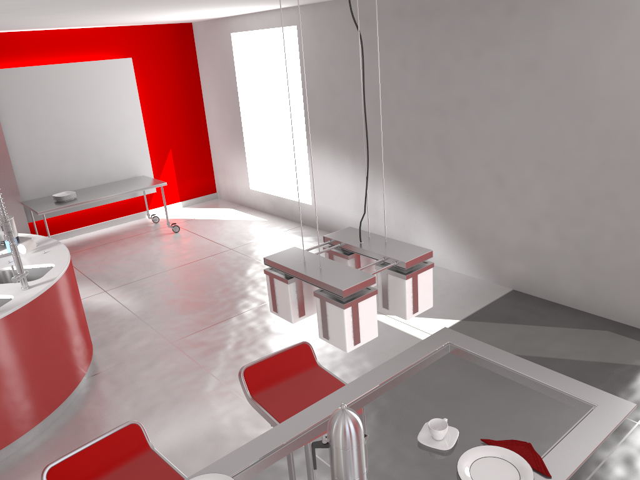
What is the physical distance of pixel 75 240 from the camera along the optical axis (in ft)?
23.9

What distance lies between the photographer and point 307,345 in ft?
8.94

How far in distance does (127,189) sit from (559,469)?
6178 mm

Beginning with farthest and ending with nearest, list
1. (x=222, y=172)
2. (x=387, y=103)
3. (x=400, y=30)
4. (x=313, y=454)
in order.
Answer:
(x=222, y=172), (x=387, y=103), (x=400, y=30), (x=313, y=454)

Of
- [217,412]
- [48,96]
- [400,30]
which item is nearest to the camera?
[217,412]

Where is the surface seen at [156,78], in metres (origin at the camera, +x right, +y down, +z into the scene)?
(-2.29, -2.26, 7.75)

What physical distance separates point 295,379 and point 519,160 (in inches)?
115

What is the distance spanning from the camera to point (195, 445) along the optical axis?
131 inches

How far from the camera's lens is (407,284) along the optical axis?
133cm

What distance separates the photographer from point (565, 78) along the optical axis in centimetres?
409

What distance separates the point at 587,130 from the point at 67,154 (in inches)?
231

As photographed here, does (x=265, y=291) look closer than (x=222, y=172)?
Yes

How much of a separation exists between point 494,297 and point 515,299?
181 mm

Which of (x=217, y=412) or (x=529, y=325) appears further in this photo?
(x=529, y=325)

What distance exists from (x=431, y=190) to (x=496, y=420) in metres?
3.72

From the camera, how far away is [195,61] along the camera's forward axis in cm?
806

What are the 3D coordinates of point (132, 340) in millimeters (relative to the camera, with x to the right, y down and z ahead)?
(-1569, 838, 4631)

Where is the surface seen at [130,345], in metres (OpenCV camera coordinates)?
(-1.56, 0.87, 4.55)

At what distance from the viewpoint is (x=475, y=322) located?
4.46 m

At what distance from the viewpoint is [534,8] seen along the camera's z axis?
4.12 metres

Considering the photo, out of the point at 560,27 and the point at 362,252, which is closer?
the point at 362,252

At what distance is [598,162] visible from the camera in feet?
13.4

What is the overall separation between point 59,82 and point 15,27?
2.92 feet
